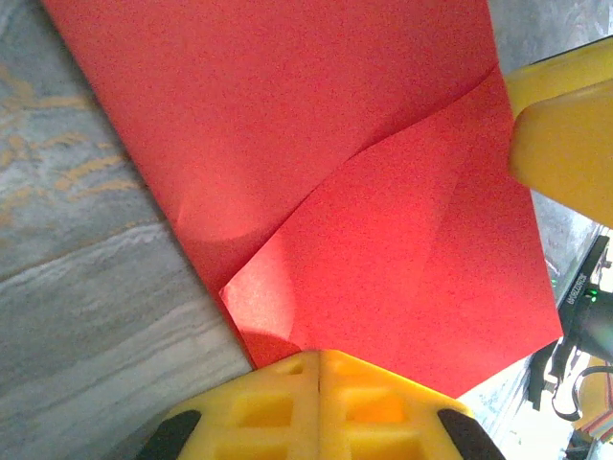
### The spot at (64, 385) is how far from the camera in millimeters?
54

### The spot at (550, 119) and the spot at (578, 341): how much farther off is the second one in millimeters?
265

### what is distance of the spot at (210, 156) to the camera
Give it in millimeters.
60

